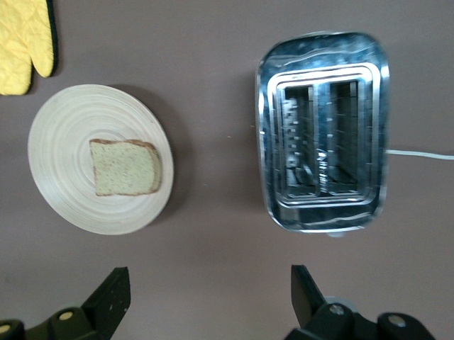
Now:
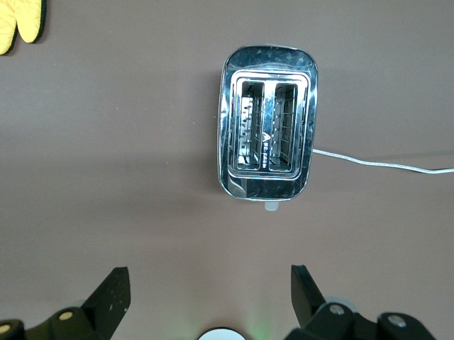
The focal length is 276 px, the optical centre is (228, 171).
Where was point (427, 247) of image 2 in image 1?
out of view
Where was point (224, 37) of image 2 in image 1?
[252, 30]
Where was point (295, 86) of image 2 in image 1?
[354, 81]
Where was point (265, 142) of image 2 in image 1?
[322, 160]
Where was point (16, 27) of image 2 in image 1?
[32, 63]
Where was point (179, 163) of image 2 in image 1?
[219, 183]
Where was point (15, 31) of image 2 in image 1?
[31, 68]
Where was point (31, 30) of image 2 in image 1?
[45, 63]
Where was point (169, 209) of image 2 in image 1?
[214, 234]
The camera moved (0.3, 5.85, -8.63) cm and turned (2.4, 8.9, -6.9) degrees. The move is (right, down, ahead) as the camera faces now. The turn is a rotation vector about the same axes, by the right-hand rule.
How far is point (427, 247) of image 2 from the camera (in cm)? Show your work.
In image 1: out of view, so can't triangulate
Depth by eye ≈ 66.5 cm
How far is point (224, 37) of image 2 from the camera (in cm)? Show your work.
In image 1: (252, 30)
Lens distortion: small
Corrected for the turn = (252, 30) rotated by (-2.4, -8.9, 6.9) degrees = (225, 46)
Shift in y = 46 − 37 = 9 px, too small to triangulate
Depth by eye ≈ 58.0 cm
